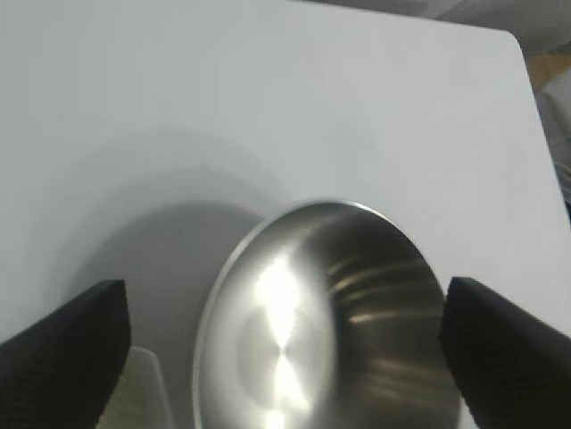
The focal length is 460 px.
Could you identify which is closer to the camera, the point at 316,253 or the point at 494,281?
the point at 316,253

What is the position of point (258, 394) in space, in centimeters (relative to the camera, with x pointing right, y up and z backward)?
(-2.5, -14.5, -35.0)

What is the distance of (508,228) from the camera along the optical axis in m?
0.59

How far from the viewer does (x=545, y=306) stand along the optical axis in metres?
0.59

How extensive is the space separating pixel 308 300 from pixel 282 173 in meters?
0.12

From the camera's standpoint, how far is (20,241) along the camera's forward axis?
303 mm

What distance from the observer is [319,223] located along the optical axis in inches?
13.14

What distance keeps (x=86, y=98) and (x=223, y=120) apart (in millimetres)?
110

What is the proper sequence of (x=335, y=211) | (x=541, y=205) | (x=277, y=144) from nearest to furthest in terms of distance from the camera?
(x=335, y=211) → (x=277, y=144) → (x=541, y=205)

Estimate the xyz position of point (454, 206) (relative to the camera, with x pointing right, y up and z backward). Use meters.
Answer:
(0.193, -0.004, -0.547)

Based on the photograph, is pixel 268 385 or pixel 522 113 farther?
pixel 522 113

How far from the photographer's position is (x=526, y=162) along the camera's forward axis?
661 mm

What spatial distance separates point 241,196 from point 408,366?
0.19 metres

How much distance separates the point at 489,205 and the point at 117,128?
449mm

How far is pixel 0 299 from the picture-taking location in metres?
0.29

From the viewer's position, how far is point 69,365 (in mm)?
93

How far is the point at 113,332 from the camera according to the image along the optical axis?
0.11 m

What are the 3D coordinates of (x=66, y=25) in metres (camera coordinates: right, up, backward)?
(-0.163, 0.129, -0.338)

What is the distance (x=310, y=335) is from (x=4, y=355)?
310 mm

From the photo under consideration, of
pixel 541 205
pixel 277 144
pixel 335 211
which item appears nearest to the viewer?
pixel 335 211

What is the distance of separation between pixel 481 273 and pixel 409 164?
151 mm

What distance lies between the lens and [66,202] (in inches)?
12.67

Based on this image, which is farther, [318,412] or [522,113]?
[522,113]
